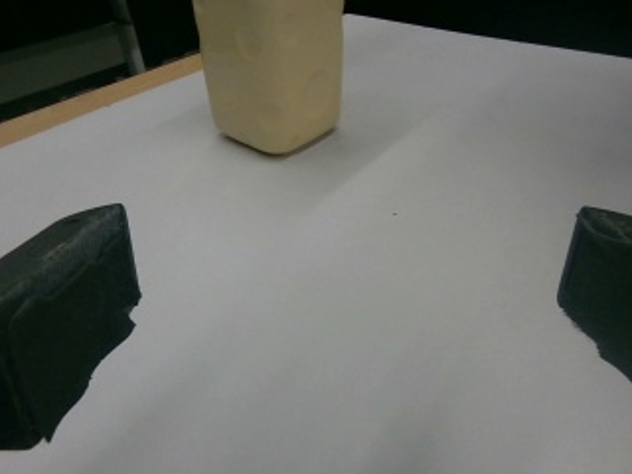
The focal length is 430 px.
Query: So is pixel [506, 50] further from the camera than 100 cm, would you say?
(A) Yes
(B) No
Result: (B)
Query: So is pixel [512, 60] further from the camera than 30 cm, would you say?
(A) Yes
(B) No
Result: (A)
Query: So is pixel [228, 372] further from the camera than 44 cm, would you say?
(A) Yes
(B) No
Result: (B)
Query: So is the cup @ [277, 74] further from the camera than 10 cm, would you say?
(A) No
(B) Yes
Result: (B)
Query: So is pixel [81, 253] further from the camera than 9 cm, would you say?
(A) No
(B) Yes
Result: (A)
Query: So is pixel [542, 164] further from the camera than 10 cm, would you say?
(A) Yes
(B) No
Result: (A)
